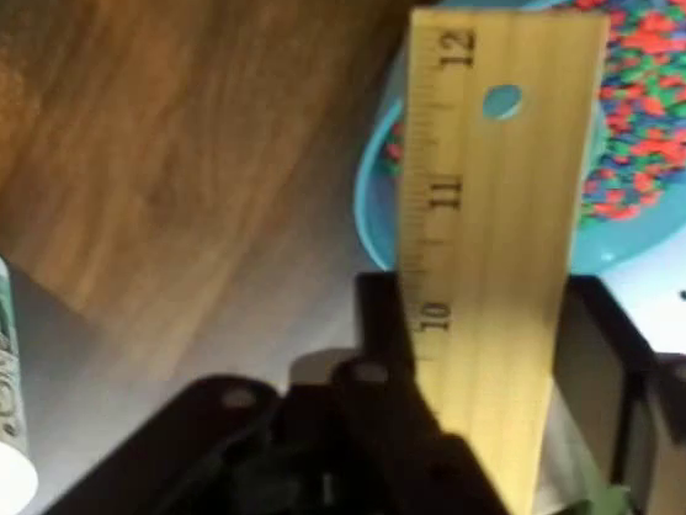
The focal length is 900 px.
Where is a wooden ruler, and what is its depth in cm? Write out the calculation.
Location: (505, 64)
Endpoints: (398, 244), (564, 270)
Span in the image = √((564 - 398)² + (270 - 244)²) = 168 px
True span ≈ 2.9 cm
Distance from the camera = focal length · true span / span in the image = 900 · 2.9 / 168 = 15.5 cm
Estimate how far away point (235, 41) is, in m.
0.369
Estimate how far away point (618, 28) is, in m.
0.339
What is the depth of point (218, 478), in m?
0.106
